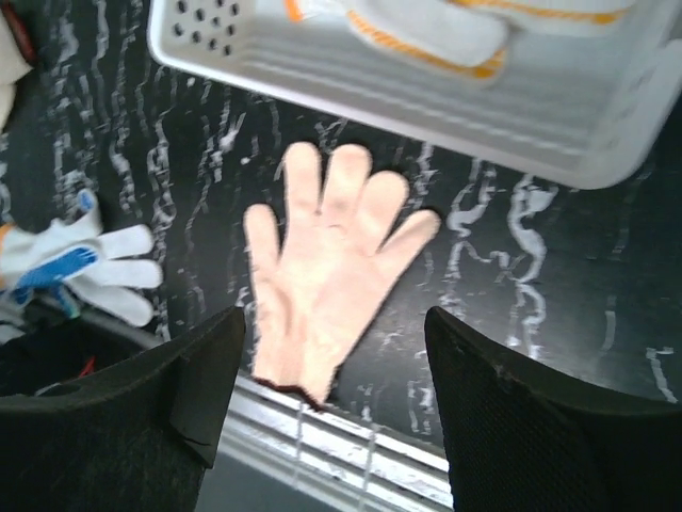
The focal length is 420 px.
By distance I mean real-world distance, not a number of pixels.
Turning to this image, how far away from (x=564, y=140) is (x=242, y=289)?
28.0 cm

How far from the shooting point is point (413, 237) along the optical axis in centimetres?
29.7

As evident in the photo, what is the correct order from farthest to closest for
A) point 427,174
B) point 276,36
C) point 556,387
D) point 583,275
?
point 276,36
point 427,174
point 583,275
point 556,387

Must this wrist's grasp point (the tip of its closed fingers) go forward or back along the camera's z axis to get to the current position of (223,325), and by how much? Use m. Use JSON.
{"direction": "back", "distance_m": 0.024}

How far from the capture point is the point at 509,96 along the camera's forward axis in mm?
261

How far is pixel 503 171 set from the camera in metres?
0.275

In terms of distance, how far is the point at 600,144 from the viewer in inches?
9.19

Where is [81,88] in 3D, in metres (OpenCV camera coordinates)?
(-0.272, -0.180, 0.432)

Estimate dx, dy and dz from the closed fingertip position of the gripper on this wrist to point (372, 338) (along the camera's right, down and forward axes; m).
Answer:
(0.027, 0.043, 0.186)

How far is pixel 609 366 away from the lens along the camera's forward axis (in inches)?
10.50

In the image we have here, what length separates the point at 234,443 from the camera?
0.416 metres

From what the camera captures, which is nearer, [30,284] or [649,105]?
[649,105]

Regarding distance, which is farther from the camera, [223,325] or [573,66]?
[573,66]

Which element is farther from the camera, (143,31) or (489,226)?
(143,31)

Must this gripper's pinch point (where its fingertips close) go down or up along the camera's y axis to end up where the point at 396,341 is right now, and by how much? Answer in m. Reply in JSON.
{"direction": "down", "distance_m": 0.044}

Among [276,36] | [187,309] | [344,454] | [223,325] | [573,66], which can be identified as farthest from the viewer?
[187,309]

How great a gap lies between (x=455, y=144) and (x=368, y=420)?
0.242m

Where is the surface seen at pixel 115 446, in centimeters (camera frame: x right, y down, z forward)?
(-3.6, 3.0, 6.6)

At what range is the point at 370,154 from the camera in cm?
31.1

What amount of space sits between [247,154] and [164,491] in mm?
309

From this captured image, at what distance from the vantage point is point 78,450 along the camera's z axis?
0.057 m

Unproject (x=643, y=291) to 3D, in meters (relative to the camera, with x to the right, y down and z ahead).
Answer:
(0.184, 0.019, 0.252)

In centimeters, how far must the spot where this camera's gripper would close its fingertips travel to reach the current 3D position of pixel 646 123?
15.2

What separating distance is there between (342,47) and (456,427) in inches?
10.84

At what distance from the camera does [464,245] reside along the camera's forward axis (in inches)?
11.55

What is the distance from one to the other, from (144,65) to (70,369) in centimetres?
33.3

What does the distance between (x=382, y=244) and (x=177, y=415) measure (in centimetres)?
23.7
